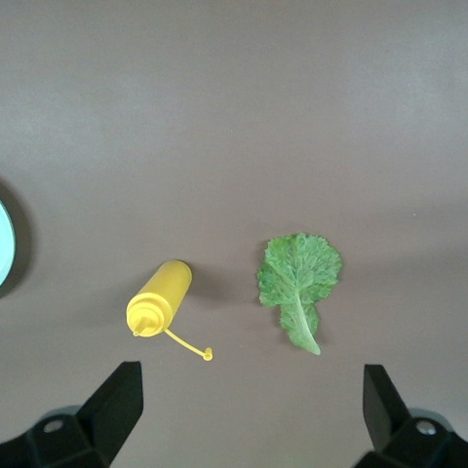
Prompt: If the photo were rotated 180 degrees, which side of the yellow squeeze bottle located at (x=160, y=297) would the lettuce leaf be on, left or right?
Response: left

Prompt: Which way should the yellow squeeze bottle located at (x=160, y=297) slide to reach the farther side edge of the photo, left or right?
Response: right

